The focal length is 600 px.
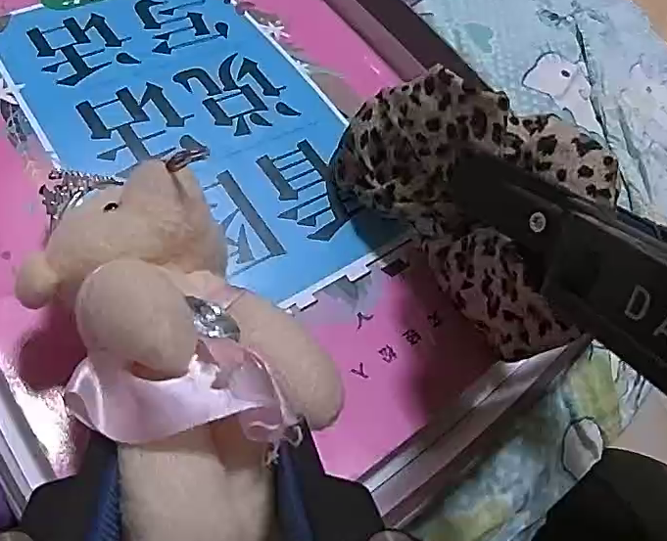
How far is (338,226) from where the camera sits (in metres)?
0.22

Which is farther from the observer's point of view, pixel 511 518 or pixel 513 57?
pixel 513 57

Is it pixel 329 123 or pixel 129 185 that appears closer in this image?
pixel 129 185

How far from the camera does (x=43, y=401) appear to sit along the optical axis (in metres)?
0.15

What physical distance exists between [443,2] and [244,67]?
15.4cm

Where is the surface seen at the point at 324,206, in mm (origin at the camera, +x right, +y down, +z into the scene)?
(-3, -23, 220)

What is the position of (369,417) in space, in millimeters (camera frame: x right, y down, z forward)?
(12, 46, 188)

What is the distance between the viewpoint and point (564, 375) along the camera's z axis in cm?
23.2

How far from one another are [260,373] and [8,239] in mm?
109

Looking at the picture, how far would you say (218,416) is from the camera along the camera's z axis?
10.0 cm

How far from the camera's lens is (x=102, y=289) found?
4.19 inches

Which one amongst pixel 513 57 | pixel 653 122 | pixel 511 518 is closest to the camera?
pixel 511 518

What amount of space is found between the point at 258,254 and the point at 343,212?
0.04m

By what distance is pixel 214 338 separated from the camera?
111mm

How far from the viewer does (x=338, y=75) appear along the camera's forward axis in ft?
0.85

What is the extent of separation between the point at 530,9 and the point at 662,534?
318 millimetres

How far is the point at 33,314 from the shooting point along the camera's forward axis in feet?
0.53

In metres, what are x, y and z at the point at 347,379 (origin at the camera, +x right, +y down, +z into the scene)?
(0.005, 0.034, 0.191)

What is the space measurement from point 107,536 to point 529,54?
13.24 inches

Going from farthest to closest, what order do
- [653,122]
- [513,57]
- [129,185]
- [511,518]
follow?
1. [653,122]
2. [513,57]
3. [511,518]
4. [129,185]

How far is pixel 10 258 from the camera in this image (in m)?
0.17

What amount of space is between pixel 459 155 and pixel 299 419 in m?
0.10

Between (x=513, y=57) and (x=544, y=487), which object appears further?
(x=513, y=57)
